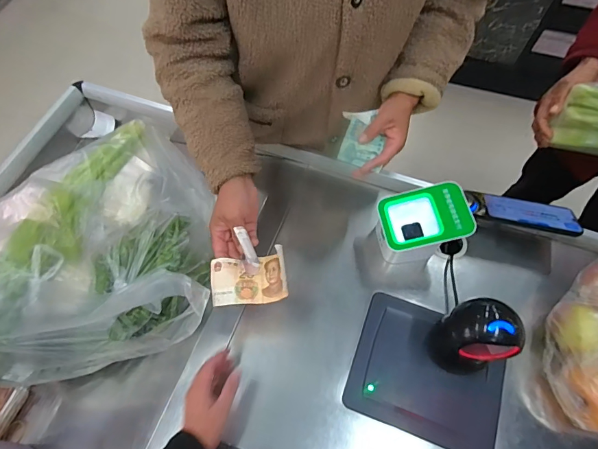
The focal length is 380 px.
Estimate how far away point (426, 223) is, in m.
0.622
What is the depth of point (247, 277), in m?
0.510
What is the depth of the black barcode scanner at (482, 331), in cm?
56.3
